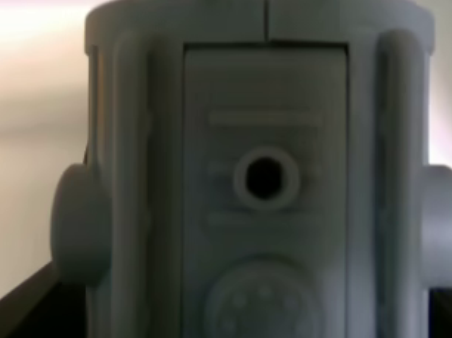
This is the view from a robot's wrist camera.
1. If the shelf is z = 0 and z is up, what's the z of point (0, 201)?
~0.0 cm
